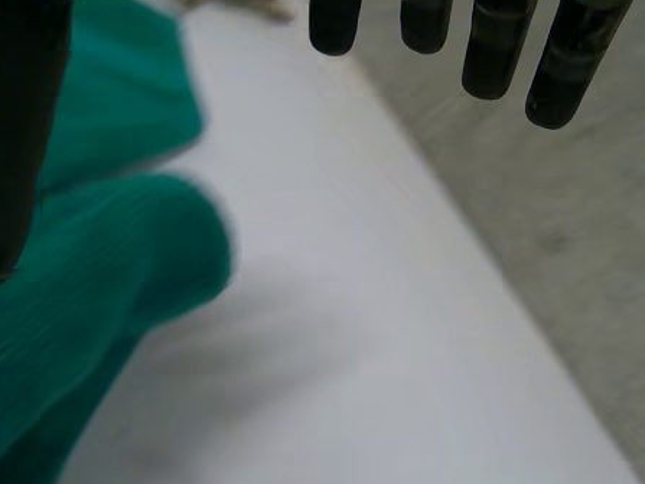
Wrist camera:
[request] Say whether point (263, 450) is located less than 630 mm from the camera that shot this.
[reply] Yes.
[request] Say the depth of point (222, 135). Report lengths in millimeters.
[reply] Depth: 420 mm.
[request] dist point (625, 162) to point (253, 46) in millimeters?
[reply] Just about 391 mm.
